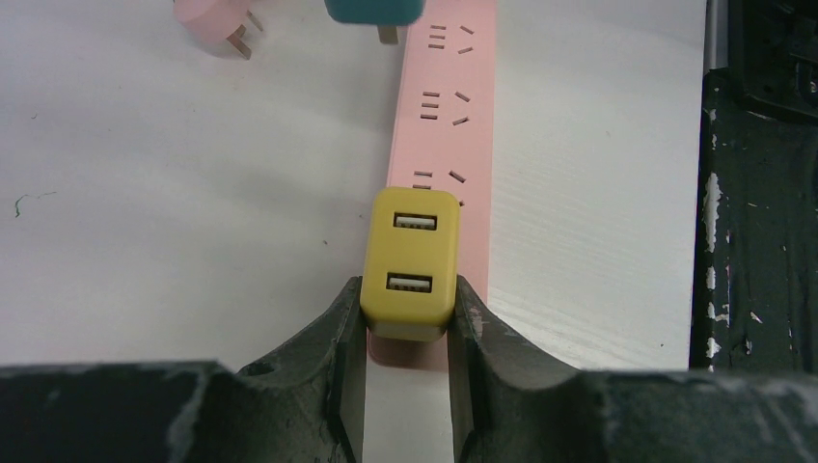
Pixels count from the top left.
1. Panning which way, right or left, would be a mistake if you want the pink three-pin plug located at column 211, row 18 centred in the shot?
right
2. With pixel rows counted downward from the top edge, which has the larger row number, the pink three-pin plug located at column 211, row 18 or the yellow plug located at column 410, row 267?
the yellow plug
3. If the pink three-pin plug located at column 211, row 18 and the yellow plug located at column 410, row 267 swapped places, would the pink three-pin plug located at column 211, row 18 end up closer to the camera than it is now?
yes
4. Which direction, right or left as seen by the camera, moves the yellow plug located at column 410, row 267 horizontally farther from the pink three-pin plug located at column 211, row 18?
right
